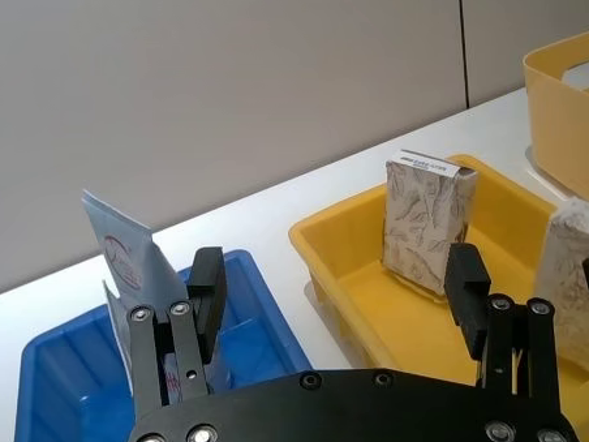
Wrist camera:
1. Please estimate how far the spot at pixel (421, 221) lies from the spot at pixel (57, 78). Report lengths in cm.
35.3 cm
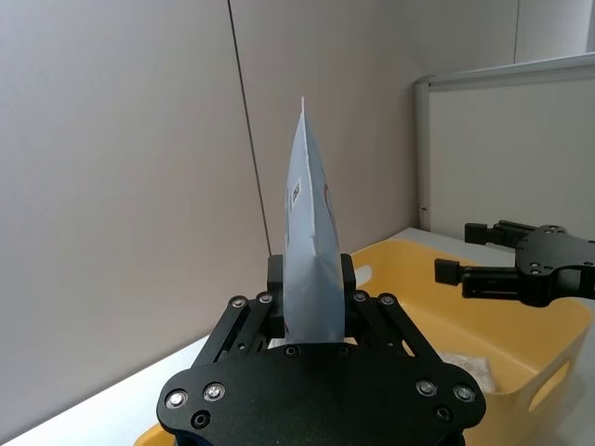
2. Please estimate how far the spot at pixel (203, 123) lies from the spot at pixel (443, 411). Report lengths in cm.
50.7 cm
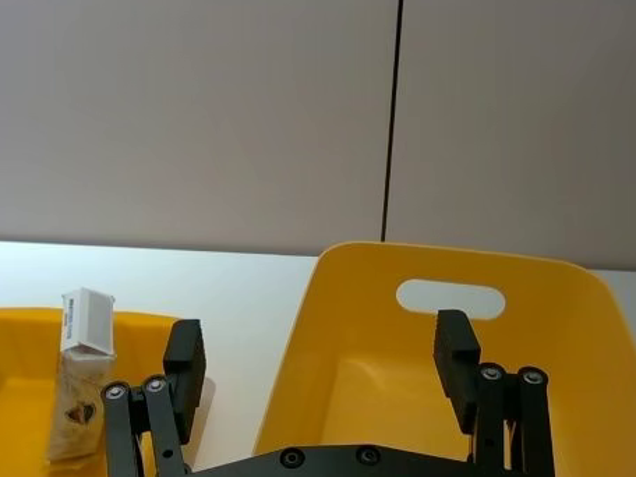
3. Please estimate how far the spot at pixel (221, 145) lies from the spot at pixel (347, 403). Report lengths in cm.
27.8 cm
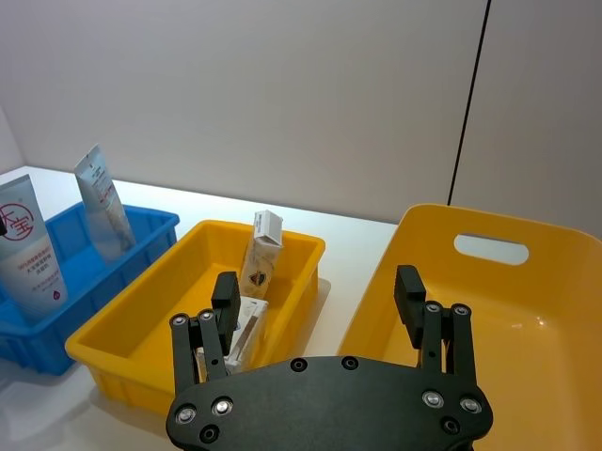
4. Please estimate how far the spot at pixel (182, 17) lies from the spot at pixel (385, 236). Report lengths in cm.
47.6 cm
